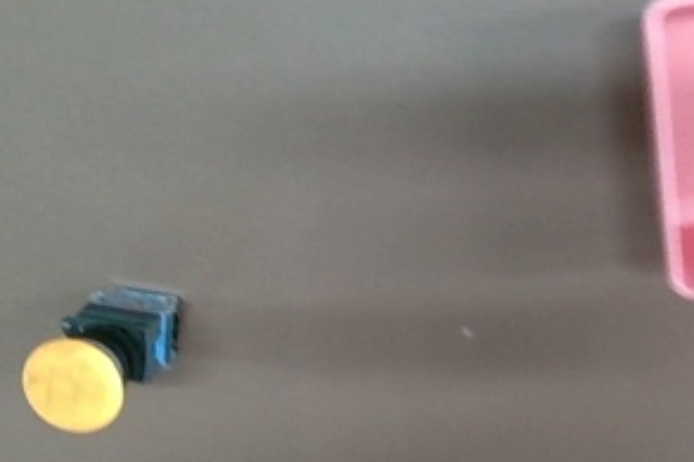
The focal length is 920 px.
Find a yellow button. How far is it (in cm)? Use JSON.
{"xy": [72, 375], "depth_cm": 35.1}
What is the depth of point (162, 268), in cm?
41.9
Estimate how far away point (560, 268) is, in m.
0.416
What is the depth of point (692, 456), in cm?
44.5
